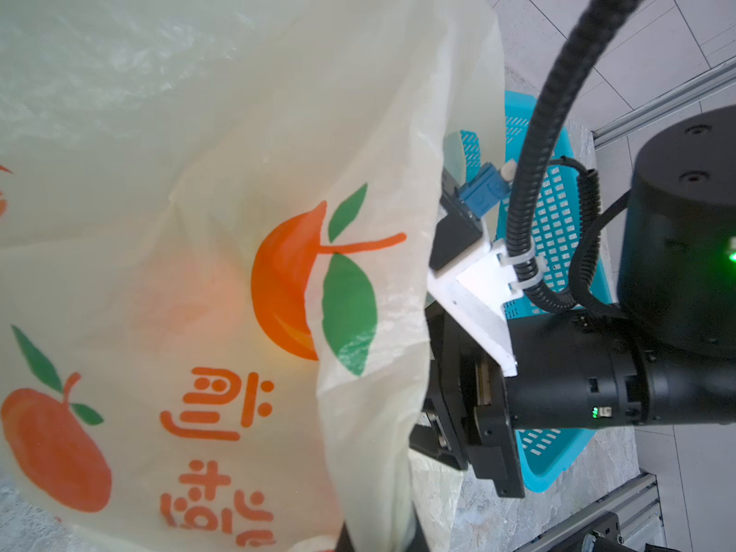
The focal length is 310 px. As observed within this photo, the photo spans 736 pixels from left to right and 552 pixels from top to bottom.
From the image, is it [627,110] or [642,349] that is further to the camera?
[627,110]

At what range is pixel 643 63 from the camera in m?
0.600

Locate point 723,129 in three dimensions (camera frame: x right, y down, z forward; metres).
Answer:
(0.118, -0.045, 0.099)

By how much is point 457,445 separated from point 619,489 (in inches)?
25.13

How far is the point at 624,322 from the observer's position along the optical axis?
0.133 m

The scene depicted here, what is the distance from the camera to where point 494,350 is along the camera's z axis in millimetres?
132

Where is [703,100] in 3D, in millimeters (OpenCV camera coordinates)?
(708, -344, 634)

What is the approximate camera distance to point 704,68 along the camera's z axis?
607 millimetres

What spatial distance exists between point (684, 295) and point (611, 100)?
0.808 metres

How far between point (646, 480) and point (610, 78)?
77.0 centimetres

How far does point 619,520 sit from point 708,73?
828 mm

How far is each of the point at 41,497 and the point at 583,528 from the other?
2.056 ft

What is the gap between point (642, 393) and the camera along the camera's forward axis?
12.2 centimetres

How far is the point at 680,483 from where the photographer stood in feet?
1.926

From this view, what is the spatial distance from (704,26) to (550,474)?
0.777 m

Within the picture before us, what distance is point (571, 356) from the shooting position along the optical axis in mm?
135

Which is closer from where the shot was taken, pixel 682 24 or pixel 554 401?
pixel 554 401

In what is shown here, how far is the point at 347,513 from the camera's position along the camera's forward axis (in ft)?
0.215

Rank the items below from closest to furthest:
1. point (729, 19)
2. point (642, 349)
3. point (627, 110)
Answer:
point (642, 349) < point (729, 19) < point (627, 110)

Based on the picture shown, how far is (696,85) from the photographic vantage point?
2.059ft

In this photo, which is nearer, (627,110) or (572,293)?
(572,293)

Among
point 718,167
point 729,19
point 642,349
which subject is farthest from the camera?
point 729,19

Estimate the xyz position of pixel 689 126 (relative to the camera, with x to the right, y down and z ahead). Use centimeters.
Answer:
(11.6, -5.0, 10.8)
